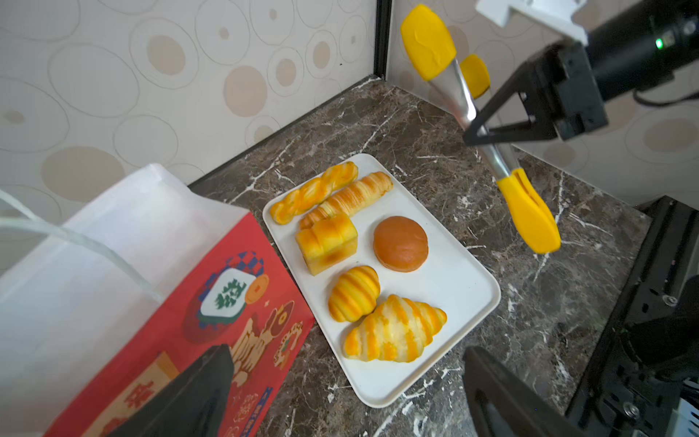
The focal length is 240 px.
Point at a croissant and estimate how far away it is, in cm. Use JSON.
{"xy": [394, 334], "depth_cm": 32.7}
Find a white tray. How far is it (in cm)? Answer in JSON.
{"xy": [452, 283], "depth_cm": 40.4}
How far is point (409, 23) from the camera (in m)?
0.261
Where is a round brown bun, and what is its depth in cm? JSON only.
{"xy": [401, 249], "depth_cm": 39.2}
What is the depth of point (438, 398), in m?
0.326
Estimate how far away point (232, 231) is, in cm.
16.0
